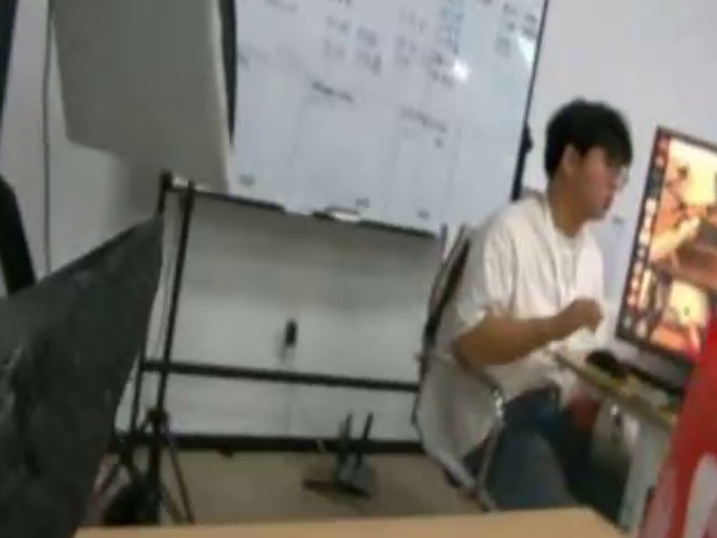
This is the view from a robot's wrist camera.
Question: In this image, which is closer: pixel (690,305) or pixel (409,338)?
A. pixel (690,305)
B. pixel (409,338)
Answer: A.

Question: How far is pixel (202,336) from me, looking through this camera?
A. 10.0 feet
B. 19.5 feet
C. 2.6 feet
D. 5.1 feet
Answer: A.

Question: Calculate the distance from pixel (523,418) to pixel (702,71).
A. 9.1 feet
B. 4.2 feet
Answer: A.

Question: At what distance from the camera does pixel (702,71) appear?
A. 13.2 feet
B. 7.1 feet
Answer: A.

